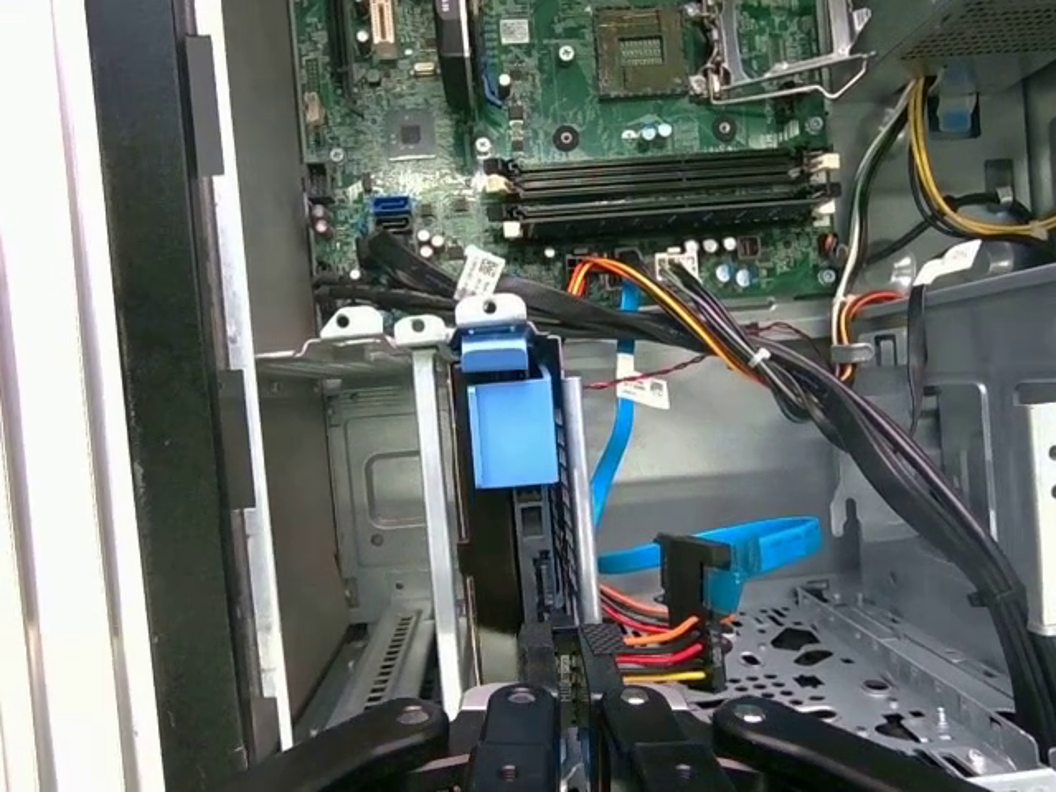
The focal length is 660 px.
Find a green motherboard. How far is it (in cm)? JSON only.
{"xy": [581, 81], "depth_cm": 30.2}
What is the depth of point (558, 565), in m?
0.172
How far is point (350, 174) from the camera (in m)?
0.297
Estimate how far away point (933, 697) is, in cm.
21.5
